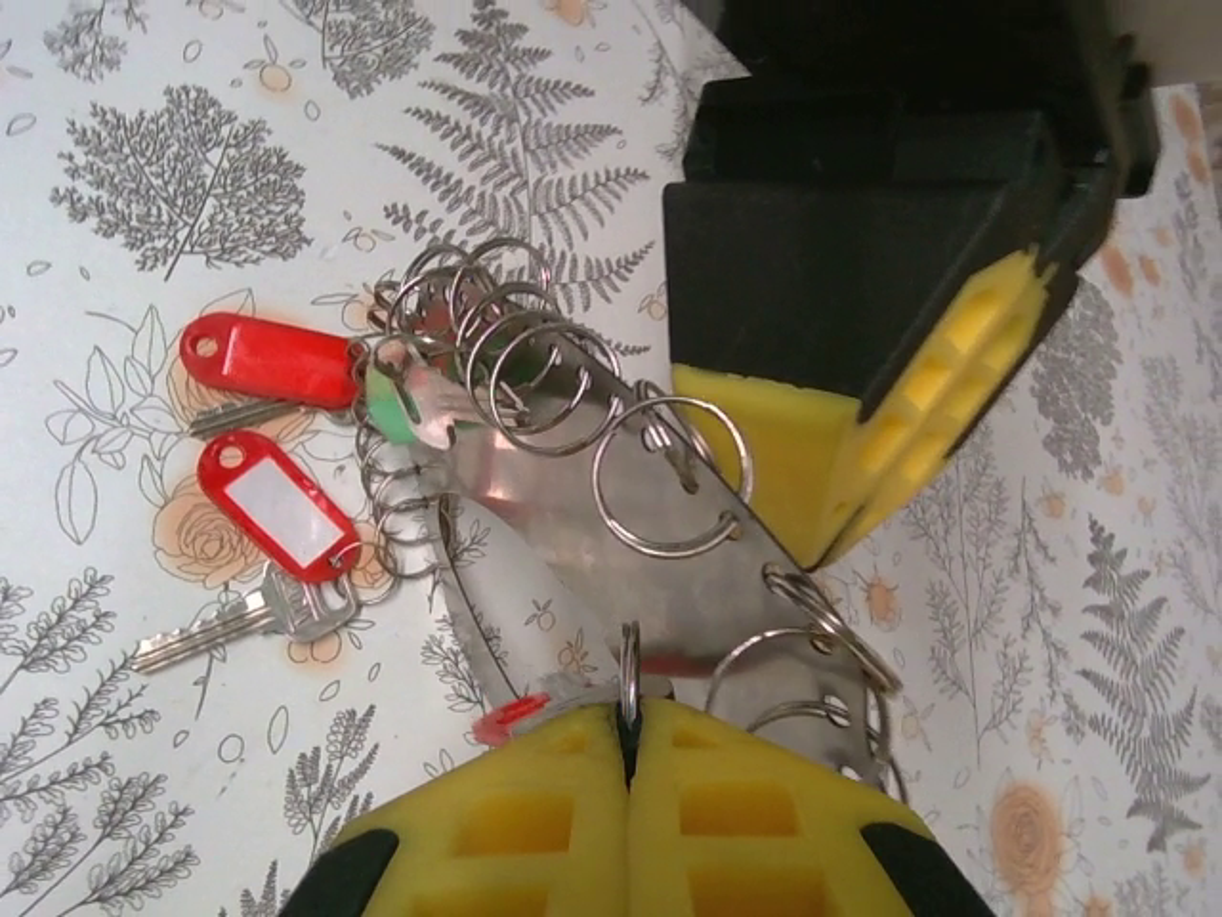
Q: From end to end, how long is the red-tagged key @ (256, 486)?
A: About 4.8 cm, I think.
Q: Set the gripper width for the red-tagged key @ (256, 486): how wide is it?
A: The red-tagged key @ (256, 486): about 2.1 cm.
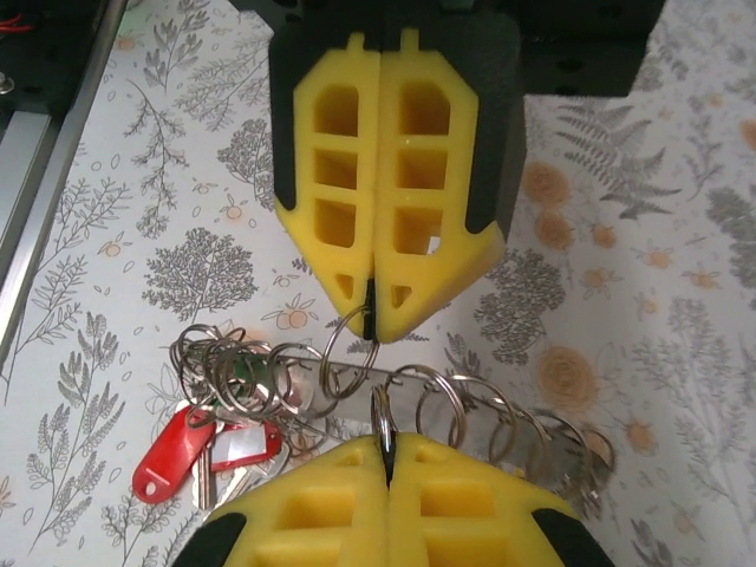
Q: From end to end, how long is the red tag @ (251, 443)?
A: About 3.4 cm, I think.
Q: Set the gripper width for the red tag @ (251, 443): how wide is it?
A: The red tag @ (251, 443): about 2.0 cm.
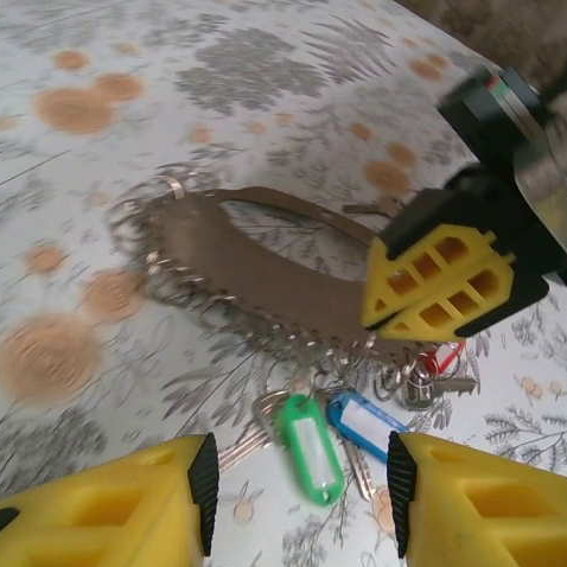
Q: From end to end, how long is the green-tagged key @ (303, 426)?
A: About 4.8 cm, I think.
